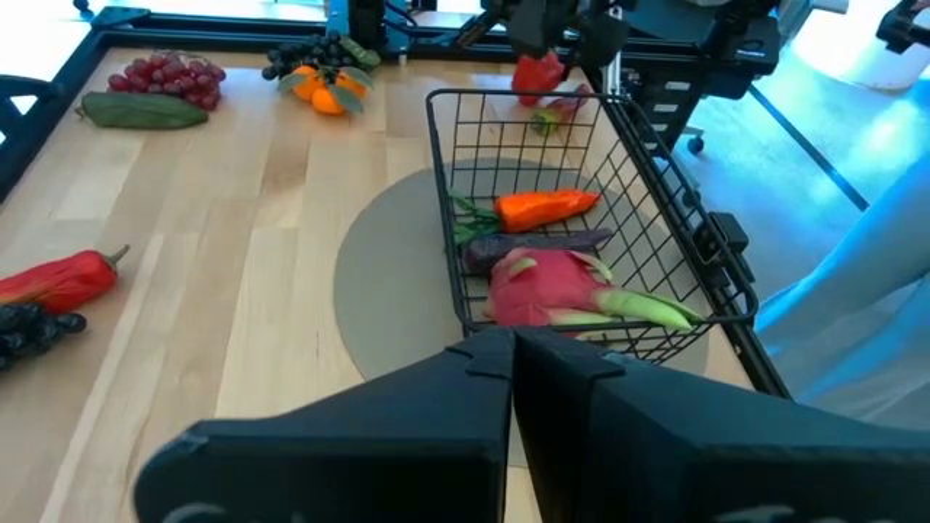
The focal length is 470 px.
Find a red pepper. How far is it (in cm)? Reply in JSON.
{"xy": [69, 281], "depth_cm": 38.6}
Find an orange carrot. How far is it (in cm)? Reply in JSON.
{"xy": [528, 209], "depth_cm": 49.5}
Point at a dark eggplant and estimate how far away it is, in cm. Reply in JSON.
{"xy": [488, 247], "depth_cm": 44.4}
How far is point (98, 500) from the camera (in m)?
0.317
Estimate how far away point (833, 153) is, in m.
2.303
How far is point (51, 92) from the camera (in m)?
0.542
